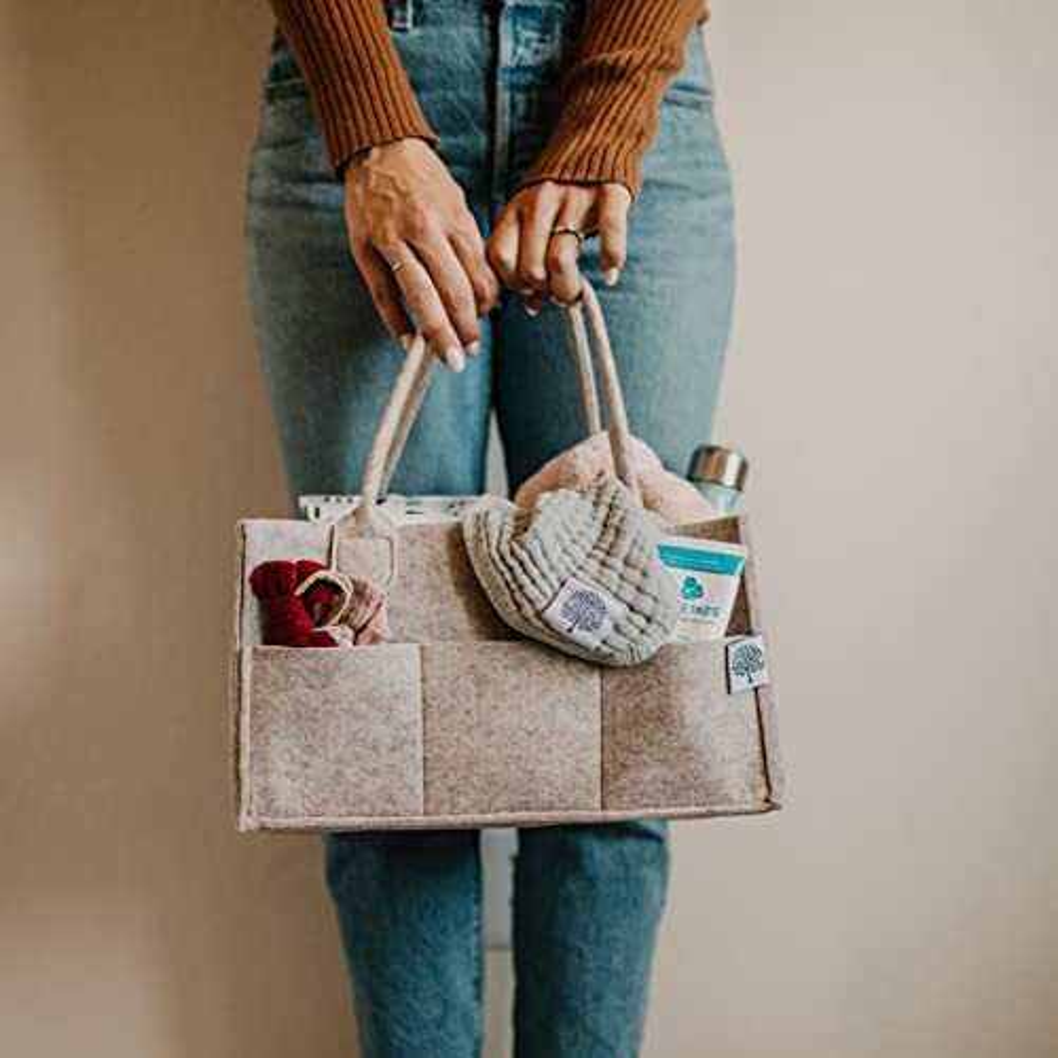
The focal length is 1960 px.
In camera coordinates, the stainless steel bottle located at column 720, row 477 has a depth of 1.46 m.
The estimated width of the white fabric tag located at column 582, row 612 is 0.05 m.
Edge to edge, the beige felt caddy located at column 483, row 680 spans 0.36 m.
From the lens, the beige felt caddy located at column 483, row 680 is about 1.28 m away.
